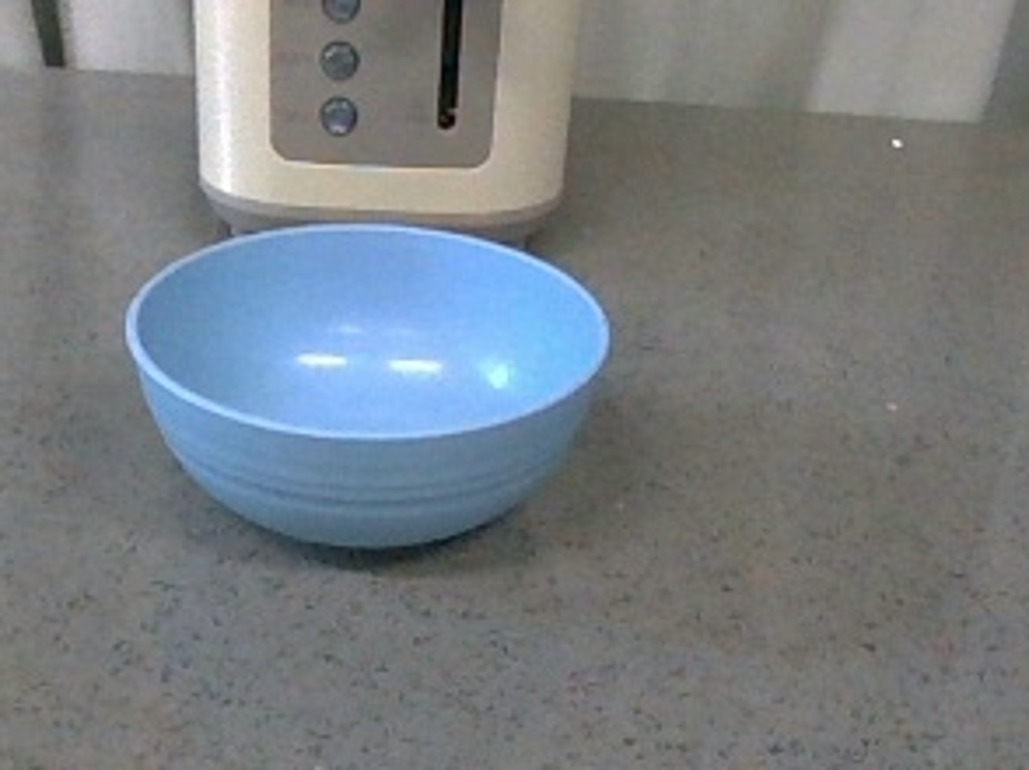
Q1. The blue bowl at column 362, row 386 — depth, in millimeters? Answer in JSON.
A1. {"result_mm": 456}

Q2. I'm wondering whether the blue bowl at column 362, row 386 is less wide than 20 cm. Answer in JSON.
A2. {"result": true}

